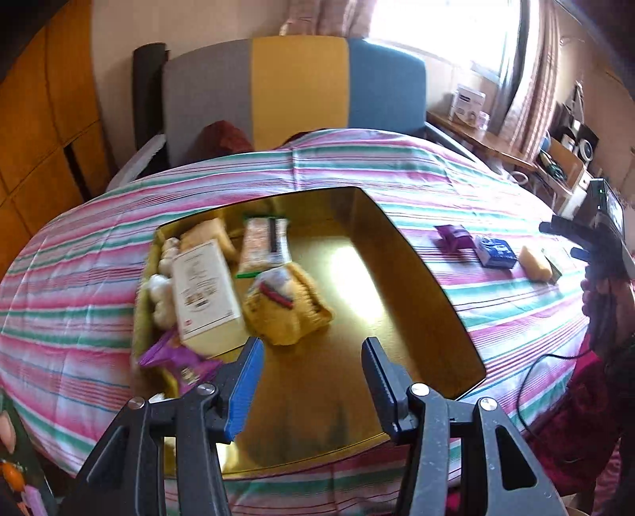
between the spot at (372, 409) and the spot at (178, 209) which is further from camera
spot at (178, 209)
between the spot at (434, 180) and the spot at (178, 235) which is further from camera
spot at (434, 180)
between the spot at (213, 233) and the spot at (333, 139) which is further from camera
spot at (333, 139)
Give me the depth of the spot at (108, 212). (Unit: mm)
376
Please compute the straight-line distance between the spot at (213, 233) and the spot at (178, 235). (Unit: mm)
62
